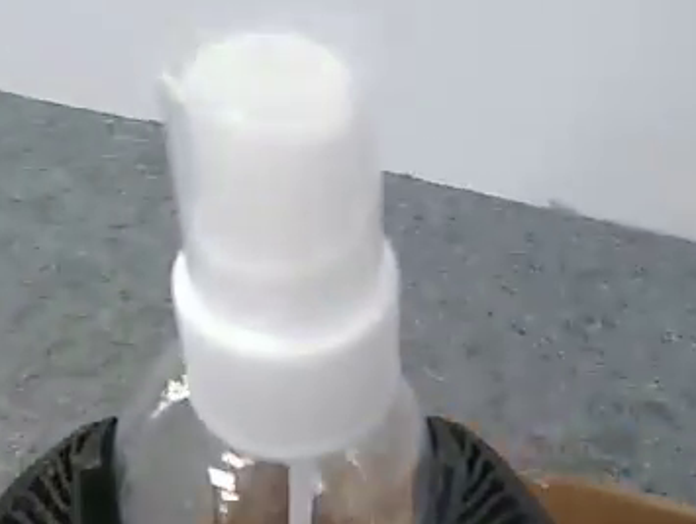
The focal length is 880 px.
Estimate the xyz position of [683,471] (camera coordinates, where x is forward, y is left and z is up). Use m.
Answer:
(0.386, -0.143, -0.090)

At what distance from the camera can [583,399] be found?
41.4 centimetres

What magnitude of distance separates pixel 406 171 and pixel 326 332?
0.440 meters

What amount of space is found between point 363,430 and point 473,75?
0.402 metres

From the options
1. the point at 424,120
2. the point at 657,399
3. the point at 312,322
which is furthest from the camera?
the point at 424,120

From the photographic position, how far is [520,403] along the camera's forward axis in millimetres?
408

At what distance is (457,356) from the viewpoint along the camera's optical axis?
0.426m

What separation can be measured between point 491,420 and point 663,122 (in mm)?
196

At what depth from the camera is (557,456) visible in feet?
1.277

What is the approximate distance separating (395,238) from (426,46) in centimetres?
10.6

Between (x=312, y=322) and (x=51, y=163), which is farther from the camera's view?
(x=51, y=163)

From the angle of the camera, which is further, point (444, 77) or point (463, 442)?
point (444, 77)

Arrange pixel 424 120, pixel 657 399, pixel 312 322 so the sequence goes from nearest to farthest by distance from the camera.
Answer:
pixel 312 322 → pixel 657 399 → pixel 424 120

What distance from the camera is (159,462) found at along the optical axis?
4.51 inches

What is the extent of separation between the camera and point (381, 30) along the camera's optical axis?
488mm

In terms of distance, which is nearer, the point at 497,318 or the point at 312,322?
the point at 312,322

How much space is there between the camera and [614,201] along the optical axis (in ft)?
1.700

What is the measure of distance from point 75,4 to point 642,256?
1.165ft

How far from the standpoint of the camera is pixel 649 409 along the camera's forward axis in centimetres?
41.2

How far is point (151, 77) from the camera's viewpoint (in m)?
0.540

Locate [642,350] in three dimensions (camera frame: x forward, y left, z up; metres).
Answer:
(0.438, -0.143, -0.043)

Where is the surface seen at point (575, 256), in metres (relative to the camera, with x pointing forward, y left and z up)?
(0.484, -0.123, 0.003)

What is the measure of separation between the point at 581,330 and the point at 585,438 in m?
0.066
